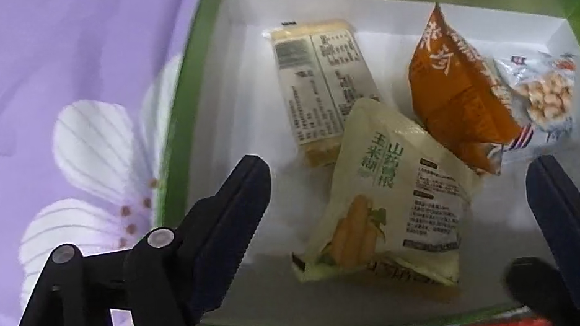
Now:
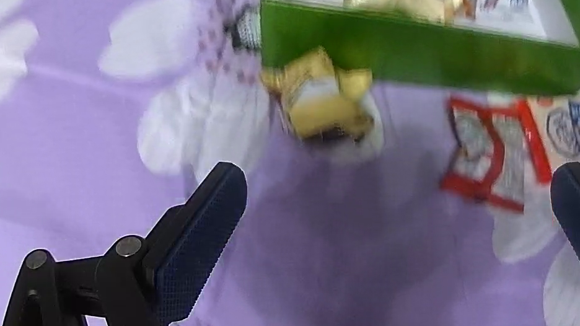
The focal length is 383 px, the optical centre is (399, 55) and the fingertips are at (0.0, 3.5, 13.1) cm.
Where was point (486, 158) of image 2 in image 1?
out of view
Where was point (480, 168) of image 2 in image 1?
out of view
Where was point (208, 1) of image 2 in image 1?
[115, 209]
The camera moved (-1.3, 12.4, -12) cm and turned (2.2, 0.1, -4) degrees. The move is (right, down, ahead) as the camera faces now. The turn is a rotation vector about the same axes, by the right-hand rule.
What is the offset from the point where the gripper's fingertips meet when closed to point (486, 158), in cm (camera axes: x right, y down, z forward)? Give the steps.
Match in image 1: out of view, so can't triangulate
Estimated depth ≈ 23.9 cm
Right of the camera ≈ 5.6 cm
Down from the camera ≈ 6.7 cm
Offset = (right, down, depth) - fingertips = (5.6, 6.7, 23.9) - (0.0, 3.5, 13.1) = (5.6, 3.2, 10.8) cm
Would closing now pinch that exact spot? no
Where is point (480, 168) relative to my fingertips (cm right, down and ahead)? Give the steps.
Match in image 1: out of view, so can't triangulate
Estimated depth ≈ 23.8 cm
Right of the camera ≈ 5.3 cm
Down from the camera ≈ 7.4 cm
Offset = (right, down, depth) - fingertips = (5.3, 7.4, 23.8) - (0.0, 3.5, 13.1) = (5.3, 3.9, 10.7) cm
Would closing now pinch that exact spot? no
